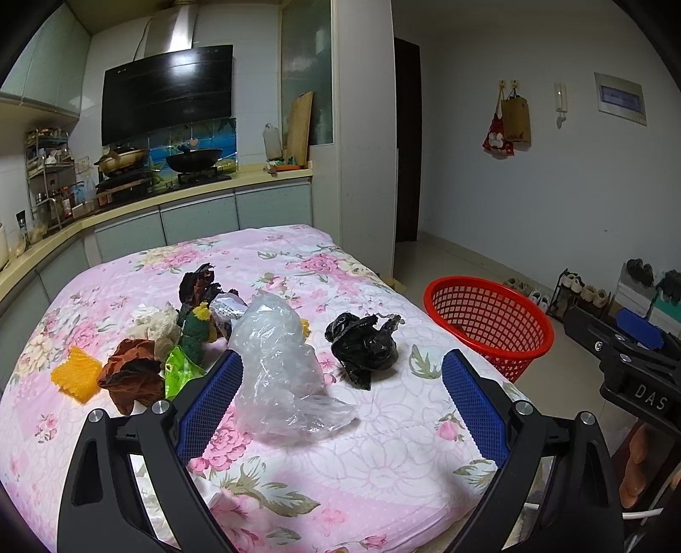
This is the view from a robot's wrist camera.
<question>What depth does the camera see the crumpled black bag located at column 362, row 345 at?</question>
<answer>20.6 cm</answer>
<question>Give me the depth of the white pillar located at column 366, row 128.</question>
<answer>96.6 cm</answer>
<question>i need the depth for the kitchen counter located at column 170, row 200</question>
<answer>93.5 cm</answer>
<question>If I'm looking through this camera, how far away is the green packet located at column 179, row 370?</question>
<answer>16.8 cm</answer>
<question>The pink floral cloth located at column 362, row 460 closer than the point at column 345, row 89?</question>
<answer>yes</answer>
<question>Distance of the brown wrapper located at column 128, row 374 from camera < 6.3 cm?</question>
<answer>no</answer>
